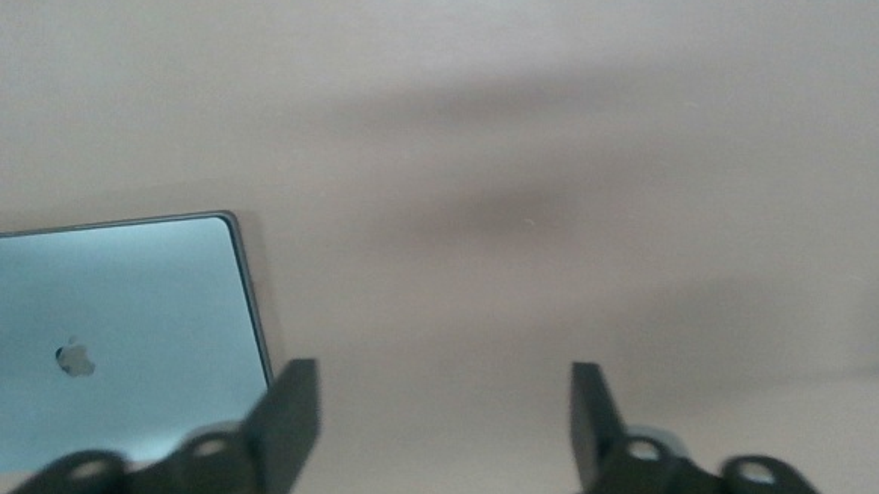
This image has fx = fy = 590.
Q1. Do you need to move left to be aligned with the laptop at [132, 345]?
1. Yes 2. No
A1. 1.

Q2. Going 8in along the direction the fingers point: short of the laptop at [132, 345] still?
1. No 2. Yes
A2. 2.

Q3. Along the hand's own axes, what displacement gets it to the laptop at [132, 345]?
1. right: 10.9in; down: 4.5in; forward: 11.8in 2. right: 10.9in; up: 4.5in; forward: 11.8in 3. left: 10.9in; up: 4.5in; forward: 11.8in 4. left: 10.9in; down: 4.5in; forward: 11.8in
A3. 4.

